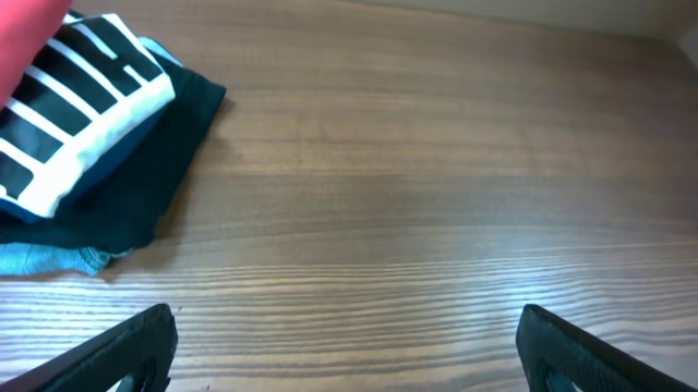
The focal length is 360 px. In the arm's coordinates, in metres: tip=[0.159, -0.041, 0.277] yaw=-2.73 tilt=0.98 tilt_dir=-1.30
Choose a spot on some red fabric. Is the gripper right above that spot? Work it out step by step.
Red fabric: pixel (29, 16)
Where the gripper would land: (286, 374)
Offset right in the image ≈ -0.210 m
Offset up in the image ≈ 0.214 m
Image right, in the arm's axes = (cos(yaw), sin(yaw)) = (cos(-2.73), sin(-2.73)) = (-0.916, -0.400)
Image up, in the arm's axes = (-sin(yaw), cos(yaw)) = (0.400, -0.916)
Move = offset right × image right + offset up × image up = -0.210 × (-0.916, -0.400) + 0.214 × (0.400, -0.916) = (0.278, -0.112) m
Target = tip + move = (0.159, -0.041) + (0.278, -0.112) = (0.437, -0.153) m
Length of the move = √(0.278² + (-0.112)²) = 0.300 m
Lined up (within 0.02 m)? 0.300 ≥ 0.02, so no
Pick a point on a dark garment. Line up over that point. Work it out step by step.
Dark garment: pixel (107, 222)
Where the gripper would land: (286, 374)
Offset right in the image ≈ -0.175 m
Offset up in the image ≈ 0.117 m
Image right, in the arm's axes = (cos(yaw), sin(yaw)) = (cos(-2.73), sin(-2.73)) = (-0.916, -0.400)
Image up, in the arm's axes = (-sin(yaw), cos(yaw)) = (0.400, -0.916)
Move = offset right × image right + offset up × image up = -0.175 × (-0.916, -0.400) + 0.117 × (0.400, -0.916) = (0.207, -0.037) m
Target = tip + move = (0.159, -0.041) + (0.207, -0.037) = (0.366, -0.078) m
Length of the move = √(0.207² + (-0.037)²) = 0.210 m
Lined up before the move (within 0.02 m)? 0.210 ≥ 0.02, so no
